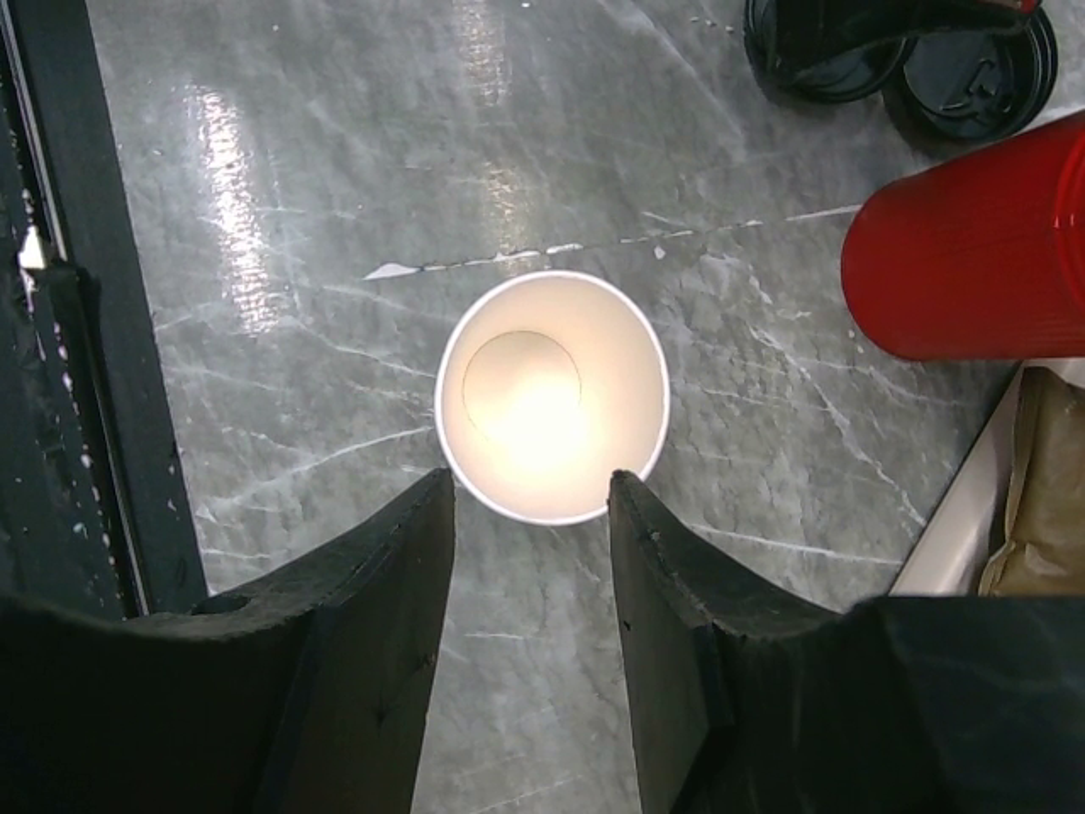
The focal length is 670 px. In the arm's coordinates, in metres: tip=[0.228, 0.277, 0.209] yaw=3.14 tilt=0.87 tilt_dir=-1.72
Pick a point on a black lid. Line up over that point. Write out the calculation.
Black lid: pixel (970, 85)
Spot straight below the gripper: (484, 431)
Offset right in the image ≈ 0.266 m
Offset up in the image ≈ 0.187 m
Image right, in the arm's axes = (cos(yaw), sin(yaw)) = (cos(3.14), sin(3.14)) = (-1.000, 0.002)
Image up, in the arm's axes = (-sin(yaw), cos(yaw)) = (-0.002, -1.000)
Move = offset right · image right + offset up · image up = 0.266 · (-1.000, 0.002) + 0.187 · (-0.002, -1.000) = (-0.266, -0.186) m
Goal = tip + move = (0.228, 0.277) + (-0.266, -0.186) = (-0.038, 0.091) m
Length of the move = √((-0.266)² + (-0.186)²) = 0.325 m
Lined up to begin with (within 0.02 m)? 0.325 ≥ 0.02, so no
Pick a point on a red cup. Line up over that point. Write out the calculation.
Red cup: pixel (962, 267)
Spot straight below the gripper: (484, 431)
Offset right in the image ≈ 0.206 m
Offset up in the image ≈ 0.074 m
Image right, in the arm's axes = (cos(yaw), sin(yaw)) = (cos(3.14), sin(3.14)) = (-1.000, 0.002)
Image up, in the arm's axes = (-sin(yaw), cos(yaw)) = (-0.002, -1.000)
Move = offset right · image right + offset up · image up = 0.206 · (-1.000, 0.002) + 0.074 · (-0.002, -1.000) = (-0.206, -0.074) m
Goal = tip + move = (0.228, 0.277) + (-0.206, -0.074) = (0.022, 0.203) m
Length of the move = √((-0.206)² + (-0.074)²) = 0.219 m
Lined up to begin with (within 0.02 m)? 0.219 ≥ 0.02, so no
